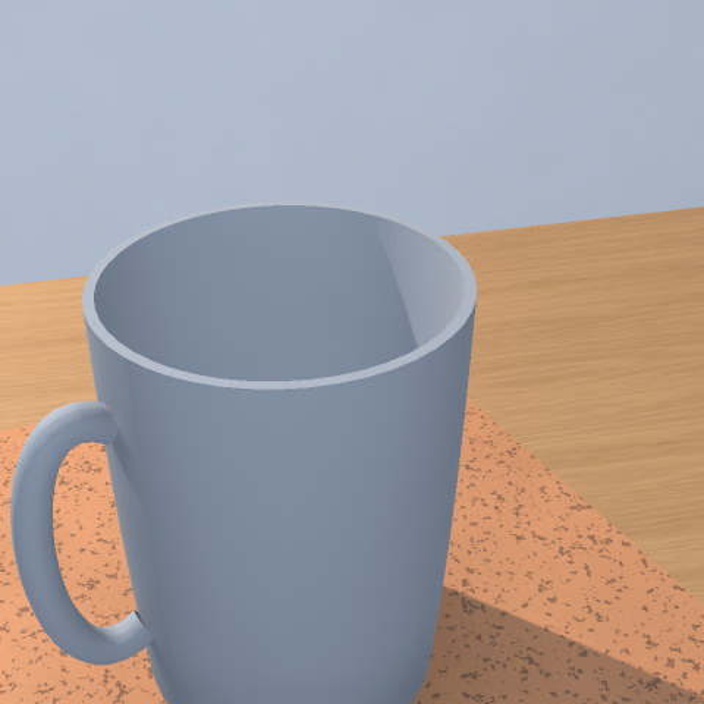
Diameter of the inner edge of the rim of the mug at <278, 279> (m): 0.090
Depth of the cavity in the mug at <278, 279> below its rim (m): 0.120
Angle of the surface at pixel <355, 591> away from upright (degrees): 2
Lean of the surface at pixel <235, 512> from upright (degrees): 1
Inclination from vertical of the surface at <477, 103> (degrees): 0
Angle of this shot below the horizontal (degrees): 32
